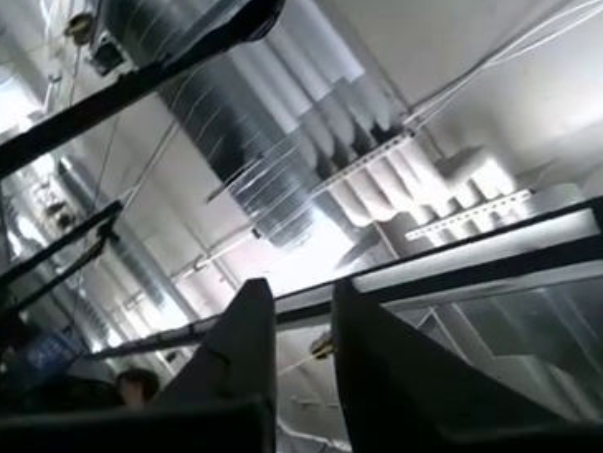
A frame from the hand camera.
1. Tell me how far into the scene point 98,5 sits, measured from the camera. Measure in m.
3.09
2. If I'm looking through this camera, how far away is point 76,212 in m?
4.79
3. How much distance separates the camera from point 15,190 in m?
4.52
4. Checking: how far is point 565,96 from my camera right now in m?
2.01
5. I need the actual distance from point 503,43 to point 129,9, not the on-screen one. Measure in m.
1.99
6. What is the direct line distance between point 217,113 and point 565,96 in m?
1.57
